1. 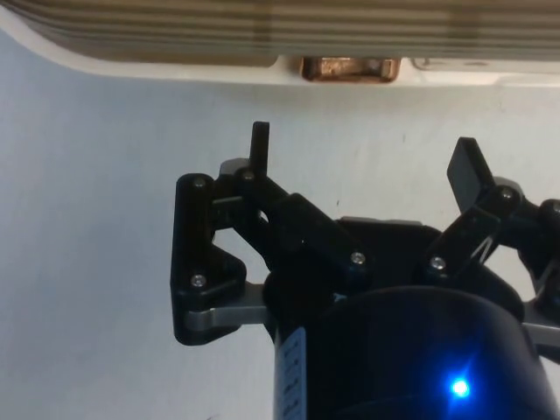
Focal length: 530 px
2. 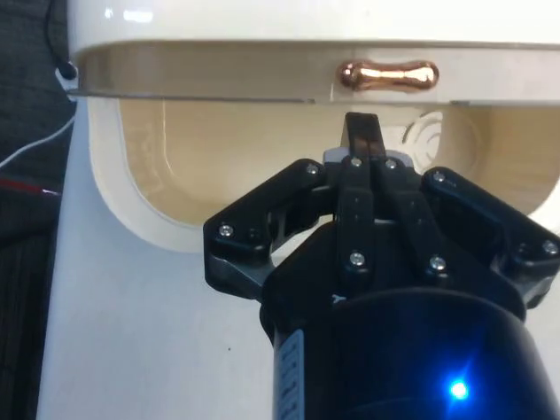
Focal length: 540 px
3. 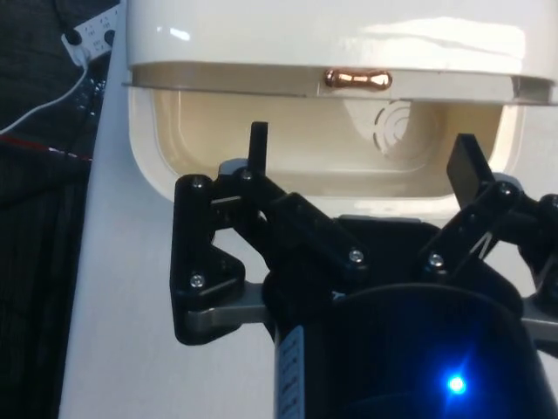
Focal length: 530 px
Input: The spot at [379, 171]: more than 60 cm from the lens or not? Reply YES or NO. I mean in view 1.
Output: NO.
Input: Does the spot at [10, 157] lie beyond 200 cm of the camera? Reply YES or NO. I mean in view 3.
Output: NO.
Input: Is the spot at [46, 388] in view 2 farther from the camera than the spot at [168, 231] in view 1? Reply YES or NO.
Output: YES.
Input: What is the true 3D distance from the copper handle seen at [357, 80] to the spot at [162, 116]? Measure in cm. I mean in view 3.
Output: About 23.0 cm.
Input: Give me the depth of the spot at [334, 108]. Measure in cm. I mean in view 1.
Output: About 39.3 cm.
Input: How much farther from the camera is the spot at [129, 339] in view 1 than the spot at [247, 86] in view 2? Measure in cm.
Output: 21.9 cm.
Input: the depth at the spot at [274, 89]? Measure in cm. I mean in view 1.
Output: About 38.7 cm.
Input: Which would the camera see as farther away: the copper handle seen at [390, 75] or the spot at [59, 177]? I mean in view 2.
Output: The spot at [59, 177].
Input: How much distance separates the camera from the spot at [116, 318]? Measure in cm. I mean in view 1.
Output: About 46.3 cm.
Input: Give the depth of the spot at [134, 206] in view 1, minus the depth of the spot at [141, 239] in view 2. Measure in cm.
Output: -9.9 cm.
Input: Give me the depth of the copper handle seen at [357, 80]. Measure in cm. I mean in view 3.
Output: About 34.4 cm.
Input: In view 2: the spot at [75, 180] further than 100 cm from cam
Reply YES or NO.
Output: NO.
